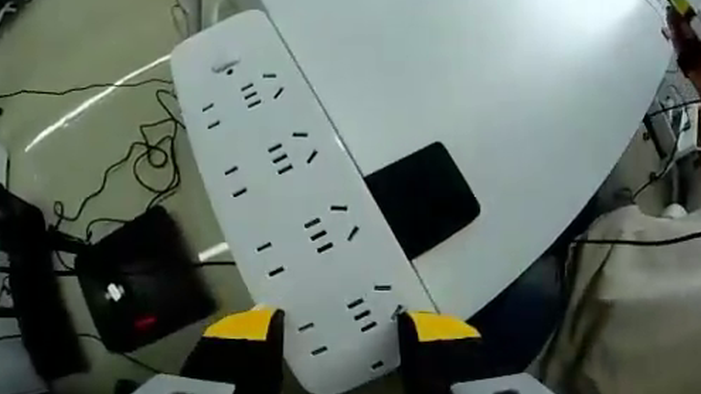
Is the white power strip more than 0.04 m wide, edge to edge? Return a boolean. true
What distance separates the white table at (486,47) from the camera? Its depth is about 0.204 m.
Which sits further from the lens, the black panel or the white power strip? It's the black panel.
